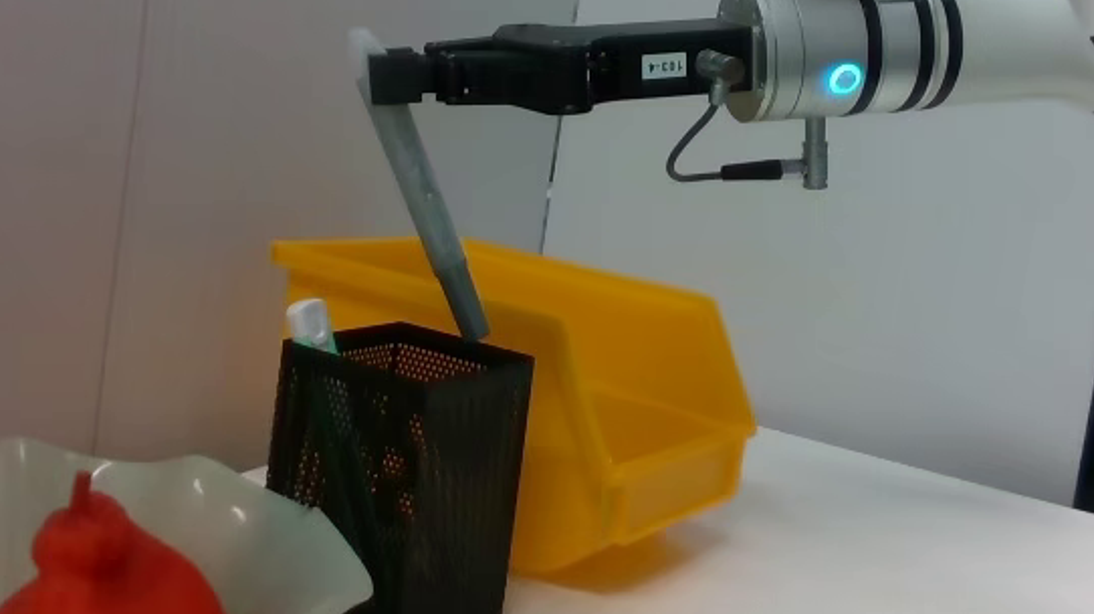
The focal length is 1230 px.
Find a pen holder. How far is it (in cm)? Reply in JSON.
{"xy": [404, 485], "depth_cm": 43.7}
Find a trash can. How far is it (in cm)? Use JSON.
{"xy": [622, 384], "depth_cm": 65.2}
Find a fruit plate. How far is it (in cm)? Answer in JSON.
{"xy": [289, 562], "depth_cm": 41.9}
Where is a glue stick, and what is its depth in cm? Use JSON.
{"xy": [313, 326], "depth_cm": 46.6}
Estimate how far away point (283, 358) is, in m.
0.462
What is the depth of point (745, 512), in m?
0.677
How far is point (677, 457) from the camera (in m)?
0.548
